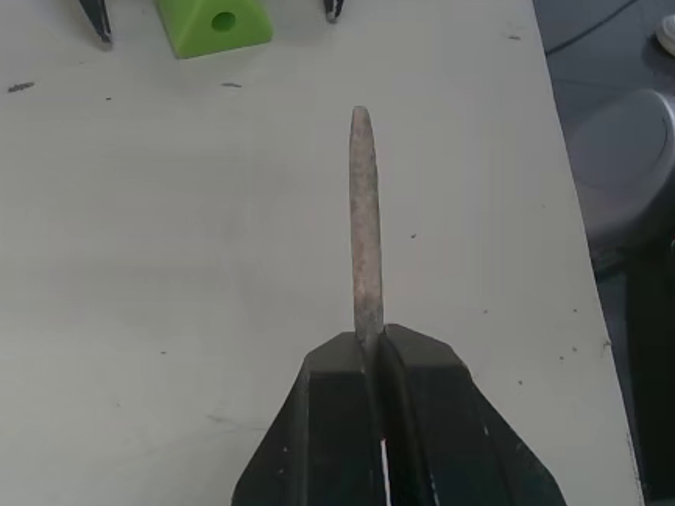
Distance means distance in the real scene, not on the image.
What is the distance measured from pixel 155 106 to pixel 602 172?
0.268 m

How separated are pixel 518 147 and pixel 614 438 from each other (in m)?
0.088

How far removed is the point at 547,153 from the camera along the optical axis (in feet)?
0.622

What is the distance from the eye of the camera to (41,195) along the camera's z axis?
0.528 ft

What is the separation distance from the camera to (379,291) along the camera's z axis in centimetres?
10.6

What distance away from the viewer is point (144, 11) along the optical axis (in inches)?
7.87

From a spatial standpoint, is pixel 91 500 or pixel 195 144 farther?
pixel 195 144

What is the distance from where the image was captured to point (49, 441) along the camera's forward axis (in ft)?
0.426

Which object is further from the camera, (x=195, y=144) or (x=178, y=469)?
(x=195, y=144)

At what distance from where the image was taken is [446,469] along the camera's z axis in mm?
63

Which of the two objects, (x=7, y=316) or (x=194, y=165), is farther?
(x=194, y=165)

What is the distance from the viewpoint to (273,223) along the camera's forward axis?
0.164m

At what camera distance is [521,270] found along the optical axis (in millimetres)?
168

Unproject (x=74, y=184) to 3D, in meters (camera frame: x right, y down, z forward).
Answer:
(-0.071, -0.018, 0.164)

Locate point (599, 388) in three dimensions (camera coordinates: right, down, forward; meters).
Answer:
(0.066, 0.034, 0.154)

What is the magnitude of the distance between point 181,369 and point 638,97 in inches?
12.51

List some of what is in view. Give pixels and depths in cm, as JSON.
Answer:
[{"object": "lime green block", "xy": [209, 8], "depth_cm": 18.2}]

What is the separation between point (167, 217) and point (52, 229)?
0.029 meters
